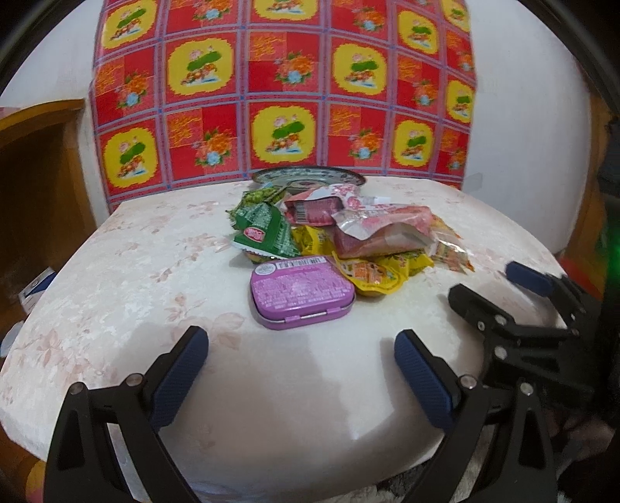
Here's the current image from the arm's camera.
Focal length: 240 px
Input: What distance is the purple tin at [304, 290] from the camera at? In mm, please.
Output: Close to 128 millimeters.
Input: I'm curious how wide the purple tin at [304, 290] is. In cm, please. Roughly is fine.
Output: Something like 5 centimeters.
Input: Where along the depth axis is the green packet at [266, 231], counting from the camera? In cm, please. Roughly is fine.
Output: Roughly 16 centimeters from the viewpoint.
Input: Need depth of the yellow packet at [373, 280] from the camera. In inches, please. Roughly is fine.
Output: It's about 5 inches away.
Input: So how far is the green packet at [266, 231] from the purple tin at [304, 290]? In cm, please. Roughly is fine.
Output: Around 6 centimeters.
